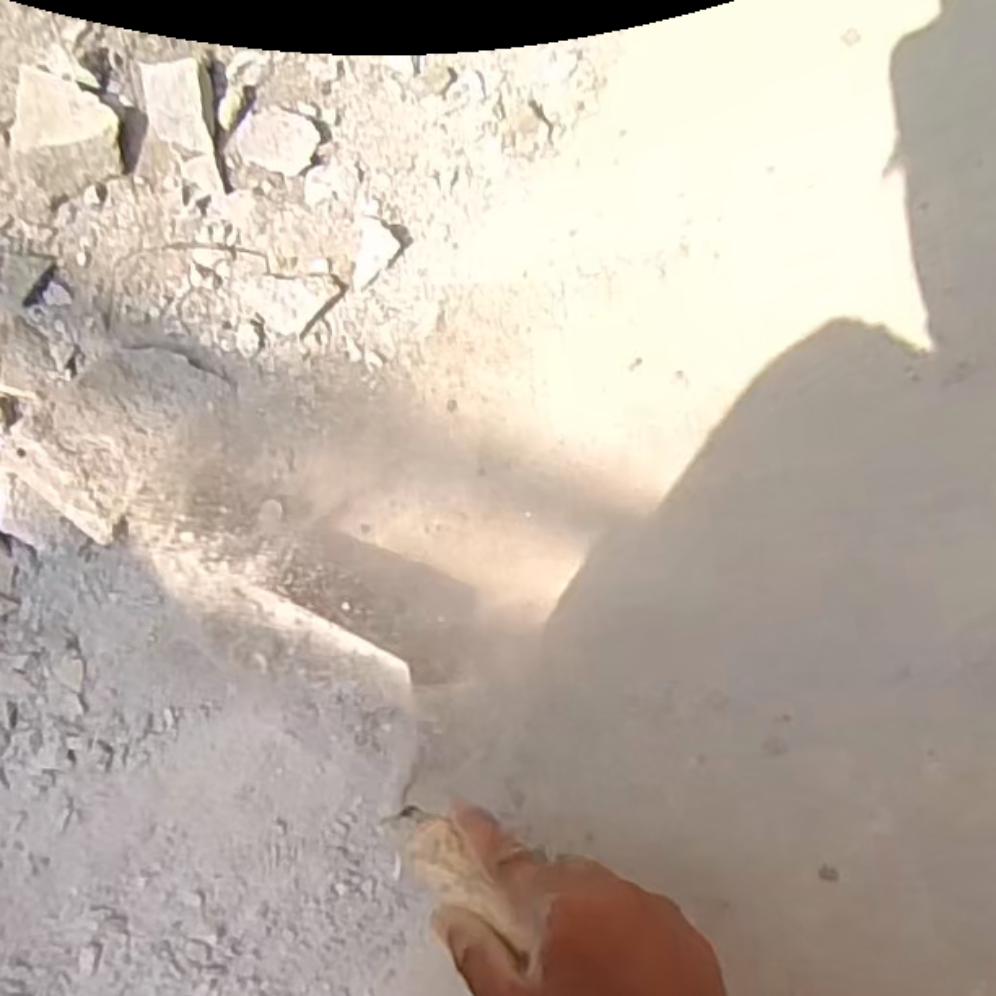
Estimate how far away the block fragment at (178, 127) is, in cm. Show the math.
Endpoints: (185, 57), (205, 195)
True span ≈ 7.7 cm
Span in the image = √((205 − 185)² + (195 − 57)²) = 139 px
Focal length ≈ 940 px
Distance from the camera = focal length × true span / span in the image = 940 × 7.7 / 139 = 52.1 cm
